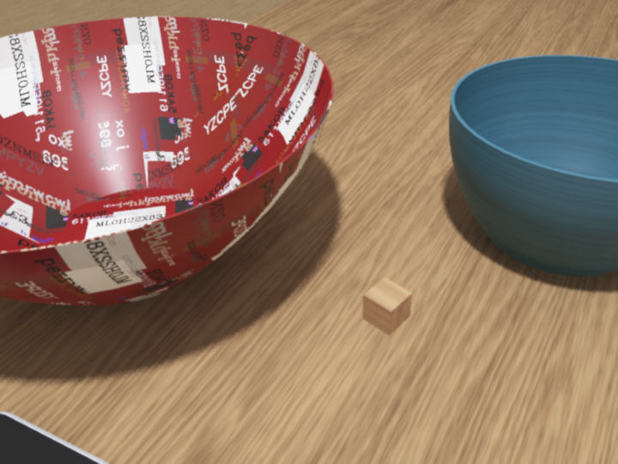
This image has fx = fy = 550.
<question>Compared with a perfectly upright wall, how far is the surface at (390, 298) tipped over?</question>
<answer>90 degrees</answer>
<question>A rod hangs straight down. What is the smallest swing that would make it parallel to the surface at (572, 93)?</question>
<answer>12 degrees</answer>
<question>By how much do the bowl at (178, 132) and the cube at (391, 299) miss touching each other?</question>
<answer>6 centimeters</answer>
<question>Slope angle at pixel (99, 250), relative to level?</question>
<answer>71 degrees</answer>
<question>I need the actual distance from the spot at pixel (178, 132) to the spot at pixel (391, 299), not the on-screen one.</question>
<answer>20 centimeters</answer>
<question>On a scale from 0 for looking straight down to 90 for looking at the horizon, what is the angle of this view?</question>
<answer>52 degrees</answer>
